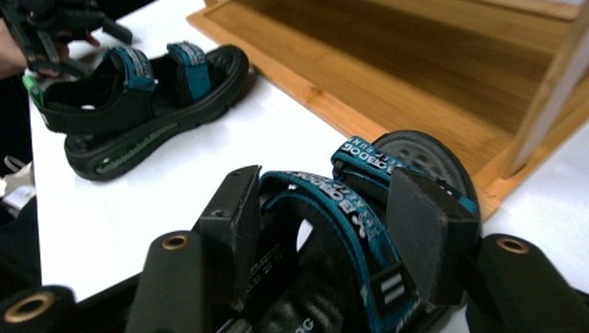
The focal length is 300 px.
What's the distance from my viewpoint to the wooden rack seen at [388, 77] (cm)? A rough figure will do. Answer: About 26 centimetres.
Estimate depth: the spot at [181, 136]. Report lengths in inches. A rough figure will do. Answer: Depth: 11 inches.
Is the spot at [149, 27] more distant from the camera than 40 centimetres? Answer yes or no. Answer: Yes
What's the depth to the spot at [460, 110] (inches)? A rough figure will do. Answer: I'd estimate 9 inches.
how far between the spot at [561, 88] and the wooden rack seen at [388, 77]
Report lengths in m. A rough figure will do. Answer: I'd say 0.14 metres.
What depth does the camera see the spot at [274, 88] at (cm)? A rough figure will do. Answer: Looks like 30 centimetres.
